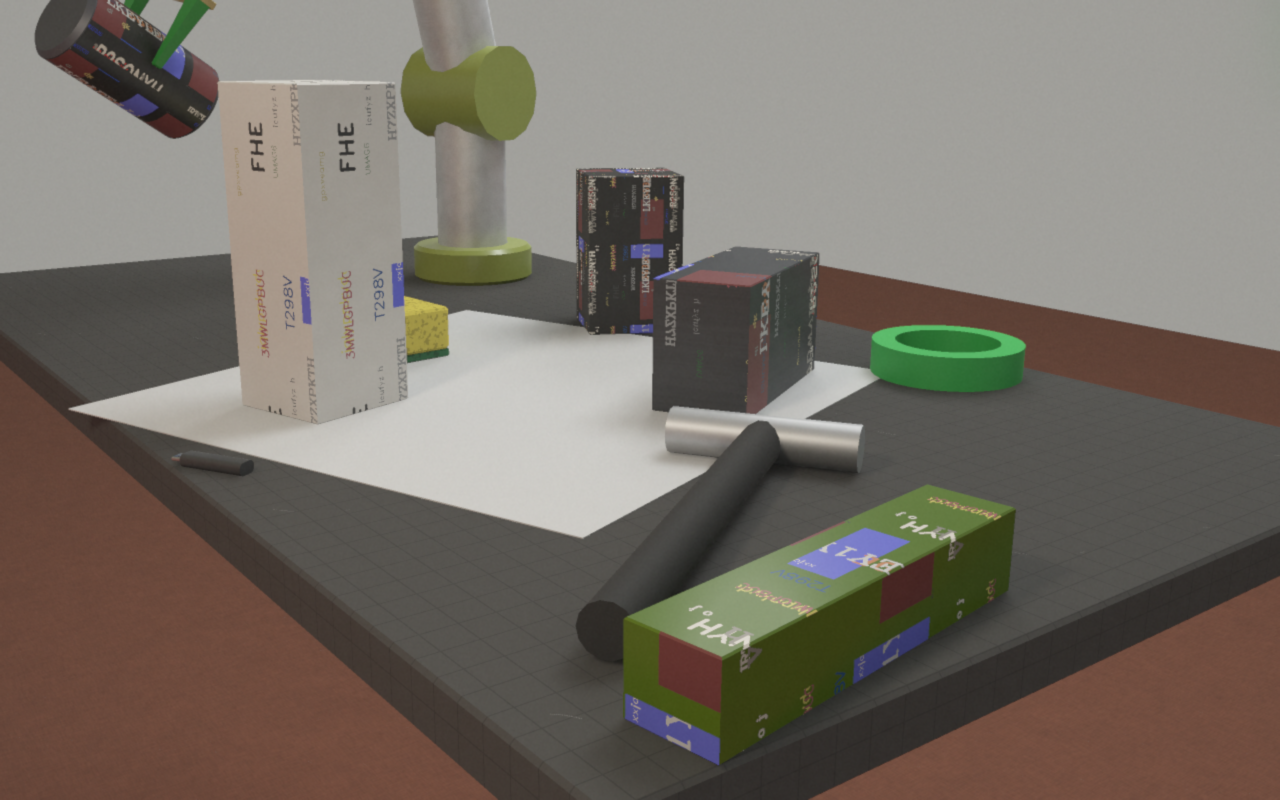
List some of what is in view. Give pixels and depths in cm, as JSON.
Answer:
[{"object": "plug", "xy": [215, 463], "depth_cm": 68.9}]

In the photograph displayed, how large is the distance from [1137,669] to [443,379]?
1.881 meters

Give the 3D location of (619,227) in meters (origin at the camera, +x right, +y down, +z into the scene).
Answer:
(-0.017, -0.139, 1.017)

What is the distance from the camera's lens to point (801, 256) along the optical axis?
0.885 m

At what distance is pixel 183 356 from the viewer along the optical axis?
3.130 feet

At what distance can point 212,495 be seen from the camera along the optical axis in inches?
25.85

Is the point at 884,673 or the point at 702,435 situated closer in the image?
the point at 884,673

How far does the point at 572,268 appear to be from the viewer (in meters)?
1.362

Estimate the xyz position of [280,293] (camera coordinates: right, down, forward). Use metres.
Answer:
(-0.221, -0.065, 0.774)

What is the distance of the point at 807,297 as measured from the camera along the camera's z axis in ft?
2.917

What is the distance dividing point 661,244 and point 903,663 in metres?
0.597

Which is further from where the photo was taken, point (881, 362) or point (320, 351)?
point (881, 362)

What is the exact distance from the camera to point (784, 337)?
849 millimetres

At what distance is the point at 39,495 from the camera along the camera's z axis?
3.210 meters

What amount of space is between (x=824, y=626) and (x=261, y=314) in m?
0.479

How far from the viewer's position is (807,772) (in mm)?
438

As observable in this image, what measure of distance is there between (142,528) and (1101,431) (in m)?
2.671

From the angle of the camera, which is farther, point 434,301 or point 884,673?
point 434,301
